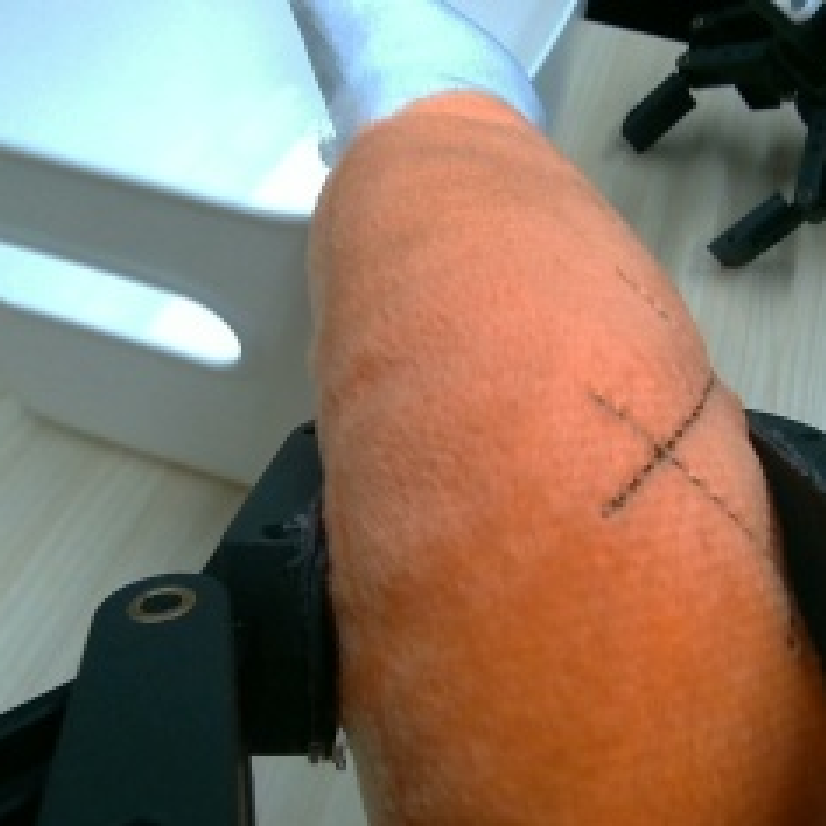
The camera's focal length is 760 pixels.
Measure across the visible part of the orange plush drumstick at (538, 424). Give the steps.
Actual size ≈ 4.8 cm
Edges: (320, 444), (738, 406)
Size in the image = √((738 - 320)² + (444 - 406)²) = 420 px
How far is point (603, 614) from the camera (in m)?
0.066
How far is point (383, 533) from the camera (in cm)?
7.2
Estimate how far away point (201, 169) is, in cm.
37.0
